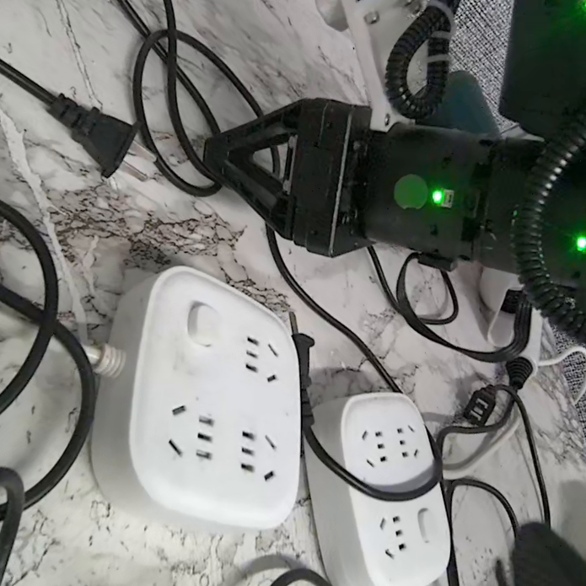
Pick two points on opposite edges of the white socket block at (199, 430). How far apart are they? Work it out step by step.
Actual size ≈ 9.5 cm
Edge pixels: (181, 525), (228, 287)
Size in the image = √((228 - 181)² + (525 - 287)²) = 243 px
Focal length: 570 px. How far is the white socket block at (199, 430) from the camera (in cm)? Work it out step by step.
Distance from the camera = focal length × actual size / size in the image = 570 × 9.5 / 243 = 22.3 cm
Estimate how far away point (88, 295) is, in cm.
24.3
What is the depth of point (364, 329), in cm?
40.1
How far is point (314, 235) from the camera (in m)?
0.249
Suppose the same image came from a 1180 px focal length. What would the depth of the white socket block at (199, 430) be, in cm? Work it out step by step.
Distance from the camera = focal length × actual size / size in the image = 1180 × 9.5 / 243 = 46.1 cm
